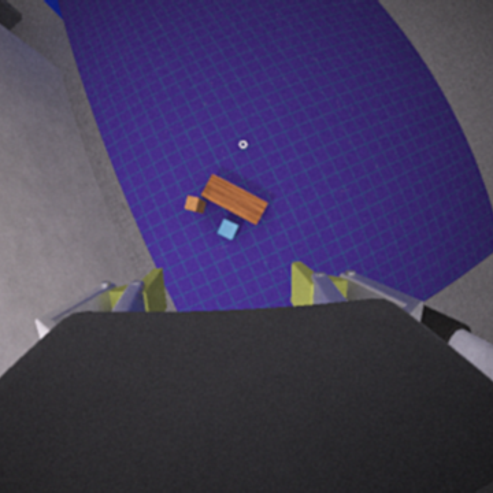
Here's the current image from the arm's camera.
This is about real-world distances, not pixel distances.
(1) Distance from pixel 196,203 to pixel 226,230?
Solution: 0.078 meters.
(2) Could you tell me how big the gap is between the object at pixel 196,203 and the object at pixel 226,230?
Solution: 0.041 meters.
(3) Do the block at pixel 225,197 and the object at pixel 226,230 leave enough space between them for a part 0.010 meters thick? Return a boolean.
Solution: True
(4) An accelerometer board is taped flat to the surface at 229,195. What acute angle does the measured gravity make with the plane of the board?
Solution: 90°.
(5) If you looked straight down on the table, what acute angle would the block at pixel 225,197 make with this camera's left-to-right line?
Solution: 29°.
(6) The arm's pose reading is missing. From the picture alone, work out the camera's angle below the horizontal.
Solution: 87°.
